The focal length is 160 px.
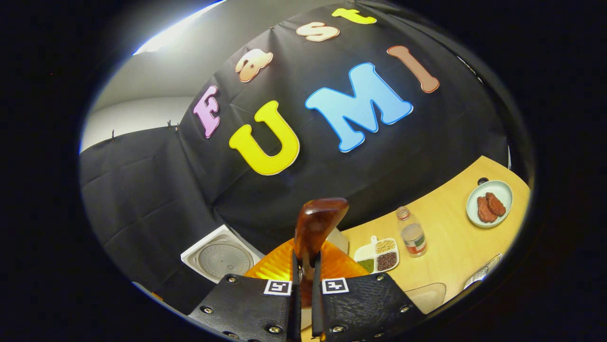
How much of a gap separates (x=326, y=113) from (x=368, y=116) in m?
0.170

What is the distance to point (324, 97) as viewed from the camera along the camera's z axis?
546mm

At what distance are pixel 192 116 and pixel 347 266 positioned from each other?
3.990 feet

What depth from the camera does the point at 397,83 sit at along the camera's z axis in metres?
0.429

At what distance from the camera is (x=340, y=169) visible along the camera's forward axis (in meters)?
0.626

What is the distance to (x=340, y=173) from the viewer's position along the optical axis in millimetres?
631

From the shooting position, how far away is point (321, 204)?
0.266 ft

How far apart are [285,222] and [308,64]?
2.925 ft

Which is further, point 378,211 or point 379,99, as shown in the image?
point 378,211

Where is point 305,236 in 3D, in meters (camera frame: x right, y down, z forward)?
(0.001, 0.042, 0.082)

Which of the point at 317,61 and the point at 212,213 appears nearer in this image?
the point at 317,61

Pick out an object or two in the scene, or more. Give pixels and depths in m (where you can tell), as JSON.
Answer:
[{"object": "bottle", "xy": [413, 232], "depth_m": 0.270}, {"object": "bowl", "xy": [317, 223], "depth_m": 0.078}, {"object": "plate", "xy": [491, 202]}]

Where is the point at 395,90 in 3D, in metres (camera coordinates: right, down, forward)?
(0.367, -0.378, 0.444)

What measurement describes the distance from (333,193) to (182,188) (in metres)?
1.129

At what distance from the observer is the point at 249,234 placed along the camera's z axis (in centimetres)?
85.3

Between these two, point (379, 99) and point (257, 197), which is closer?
point (379, 99)

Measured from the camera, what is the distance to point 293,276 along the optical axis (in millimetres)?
72

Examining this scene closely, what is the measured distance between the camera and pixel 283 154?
0.676 m
